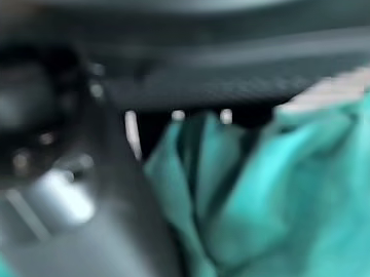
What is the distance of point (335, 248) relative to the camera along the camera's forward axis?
7.1 centimetres

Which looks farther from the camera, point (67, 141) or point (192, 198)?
point (192, 198)

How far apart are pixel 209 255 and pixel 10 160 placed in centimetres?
5.0

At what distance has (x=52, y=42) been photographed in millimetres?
58

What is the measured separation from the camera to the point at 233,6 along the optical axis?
54 millimetres

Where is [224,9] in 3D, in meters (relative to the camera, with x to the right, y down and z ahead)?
(0.007, -0.021, 0.055)

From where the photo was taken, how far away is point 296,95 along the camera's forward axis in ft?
0.26

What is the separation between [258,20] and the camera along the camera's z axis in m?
0.06

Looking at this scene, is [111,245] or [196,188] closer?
[111,245]

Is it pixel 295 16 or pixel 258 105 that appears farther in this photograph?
pixel 258 105

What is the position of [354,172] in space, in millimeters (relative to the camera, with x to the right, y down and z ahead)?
(44, 9, 78)

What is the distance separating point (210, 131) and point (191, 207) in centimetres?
2.3

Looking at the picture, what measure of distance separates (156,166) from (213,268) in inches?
1.21

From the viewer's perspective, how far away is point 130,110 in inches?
3.13

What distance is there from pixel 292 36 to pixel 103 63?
0.112ft

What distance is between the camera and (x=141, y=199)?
6.1 centimetres

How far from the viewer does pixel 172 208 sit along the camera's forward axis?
7.9 centimetres

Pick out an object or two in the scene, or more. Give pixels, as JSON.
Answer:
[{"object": "crumpled teal cloth", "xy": [322, 267]}]
